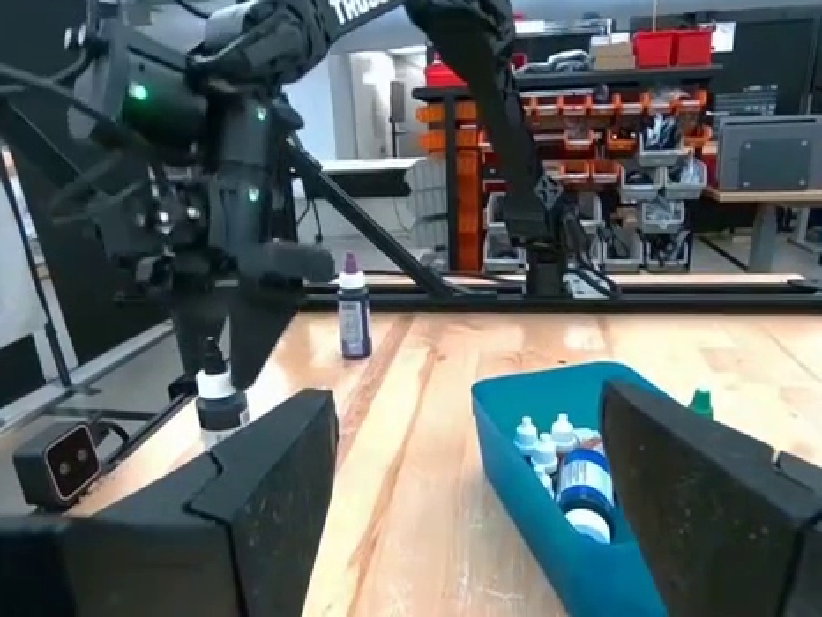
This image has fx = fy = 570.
Need the left-right offset of the tray at (x=598, y=575) wrt the fingertips. Use a full sentence.
The side offset from the fingertips to the tray at (x=598, y=575) works out to 7.7 centimeters right.
What's the vertical misalignment between the gripper heading and the tray at (x=598, y=575), seen in the wrist cam? Use a full sentence.
In the end effector frame, the vertical misalignment between the approach axis and the tray at (x=598, y=575) is 16.0 centimeters down.
How far ahead, along the approach direction, is the tray at (x=598, y=575) from the gripper fingers? Use a full sentence.
Ignoring sideways offset, the tray at (x=598, y=575) is ahead of the fingertips along the approach axis by 11.2 centimeters.
